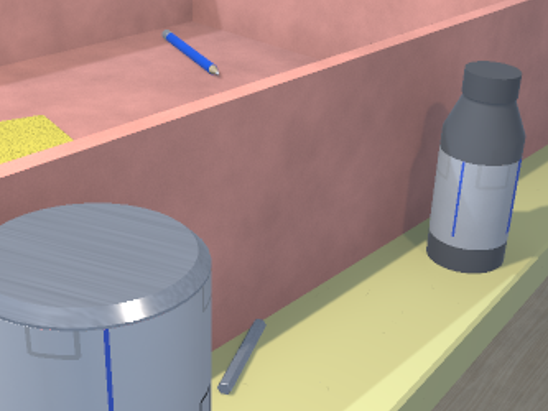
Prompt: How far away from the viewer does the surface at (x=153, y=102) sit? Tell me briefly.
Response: The depth is 28 inches.

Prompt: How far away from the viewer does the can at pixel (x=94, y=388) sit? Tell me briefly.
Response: The depth is 11 inches.

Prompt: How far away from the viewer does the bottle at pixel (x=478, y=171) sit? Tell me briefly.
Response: The depth is 19 inches.

